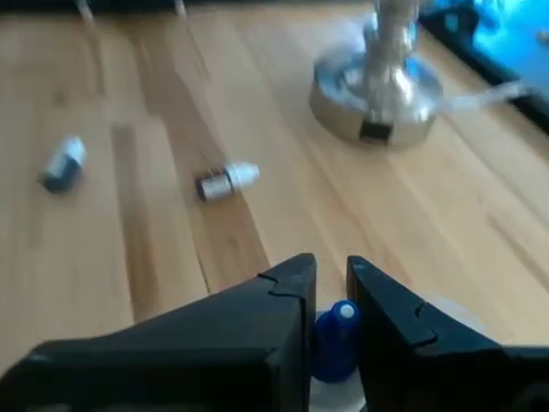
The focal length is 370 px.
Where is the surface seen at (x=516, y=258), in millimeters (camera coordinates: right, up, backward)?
(179, -39, -262)

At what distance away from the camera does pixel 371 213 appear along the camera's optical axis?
0.282 metres

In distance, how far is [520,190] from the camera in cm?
30.7

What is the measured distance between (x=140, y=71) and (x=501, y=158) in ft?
1.186

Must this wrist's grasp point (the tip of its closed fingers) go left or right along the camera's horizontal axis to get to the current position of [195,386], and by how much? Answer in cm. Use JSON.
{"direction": "left", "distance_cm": 2.5}

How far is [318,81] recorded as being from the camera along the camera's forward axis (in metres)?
0.341

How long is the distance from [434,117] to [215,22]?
0.960 ft

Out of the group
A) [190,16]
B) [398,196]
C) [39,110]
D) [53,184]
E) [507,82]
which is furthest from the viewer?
[190,16]

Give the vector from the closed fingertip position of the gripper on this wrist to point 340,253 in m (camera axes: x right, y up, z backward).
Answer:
(0.028, -0.014, -0.148)

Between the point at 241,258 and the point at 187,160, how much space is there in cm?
10.2

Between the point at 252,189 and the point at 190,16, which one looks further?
the point at 190,16

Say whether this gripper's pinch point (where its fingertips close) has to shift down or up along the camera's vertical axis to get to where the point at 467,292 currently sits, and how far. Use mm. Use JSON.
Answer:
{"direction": "down", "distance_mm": 40}

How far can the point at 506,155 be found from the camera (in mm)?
337

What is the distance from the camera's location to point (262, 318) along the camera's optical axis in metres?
0.063

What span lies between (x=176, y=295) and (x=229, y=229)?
0.058 metres

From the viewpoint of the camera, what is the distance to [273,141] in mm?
328

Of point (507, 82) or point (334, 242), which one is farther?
point (507, 82)

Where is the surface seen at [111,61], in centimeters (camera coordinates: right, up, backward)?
(-16.6, 14.8, -38.9)

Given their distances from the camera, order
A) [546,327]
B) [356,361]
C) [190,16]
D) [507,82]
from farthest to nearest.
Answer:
[190,16], [507,82], [546,327], [356,361]

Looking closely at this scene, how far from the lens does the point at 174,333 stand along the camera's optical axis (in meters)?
0.054

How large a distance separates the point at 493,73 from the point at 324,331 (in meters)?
0.447

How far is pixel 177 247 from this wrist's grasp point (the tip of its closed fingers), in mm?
167

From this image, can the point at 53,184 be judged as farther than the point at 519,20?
No

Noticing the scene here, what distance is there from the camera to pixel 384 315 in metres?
0.069

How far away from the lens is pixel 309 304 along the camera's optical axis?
0.256ft

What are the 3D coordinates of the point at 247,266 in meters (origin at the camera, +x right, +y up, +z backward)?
(-0.017, -0.040, -0.247)
